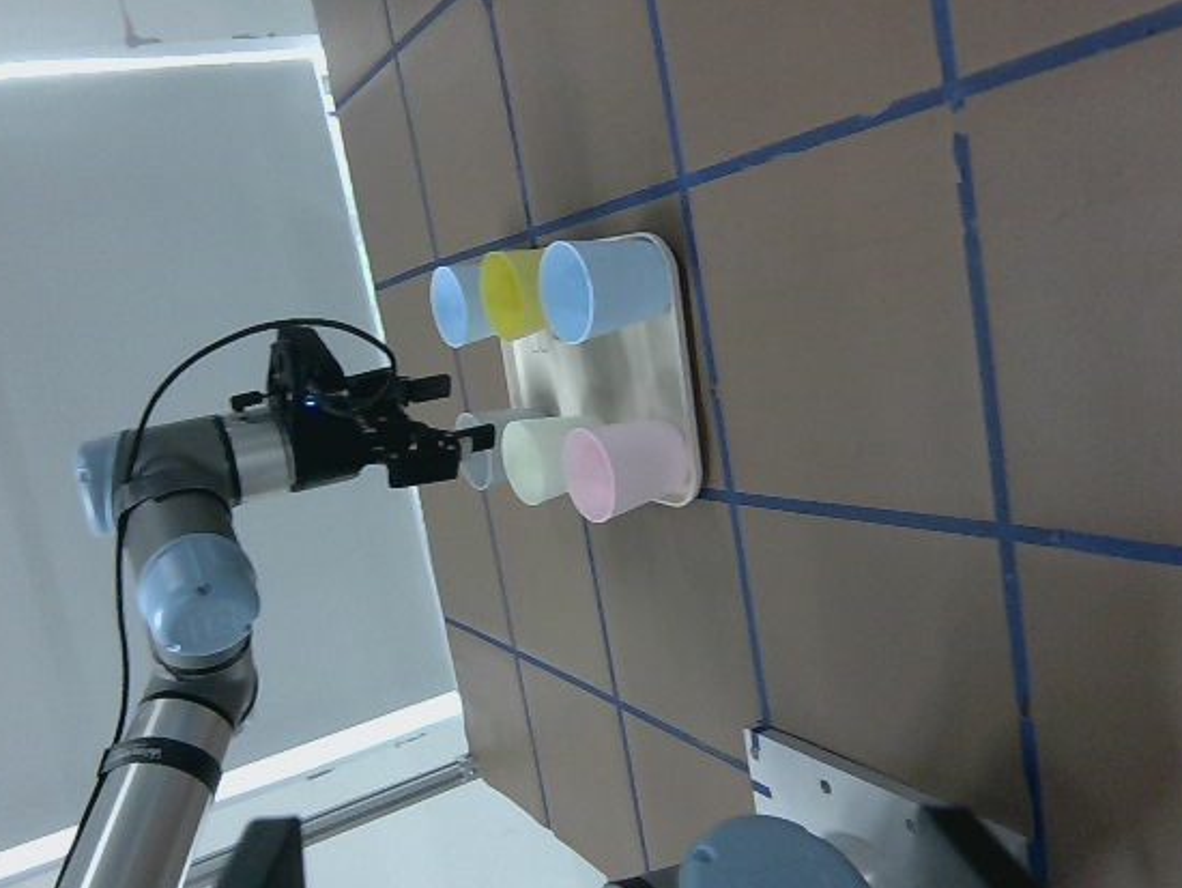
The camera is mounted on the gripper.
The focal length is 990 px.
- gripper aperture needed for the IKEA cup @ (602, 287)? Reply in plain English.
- About 2.7 in, judging by the image.
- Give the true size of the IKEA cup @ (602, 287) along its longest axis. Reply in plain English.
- I'd say 3.9 in.
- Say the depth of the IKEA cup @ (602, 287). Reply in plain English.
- 28.4 in.
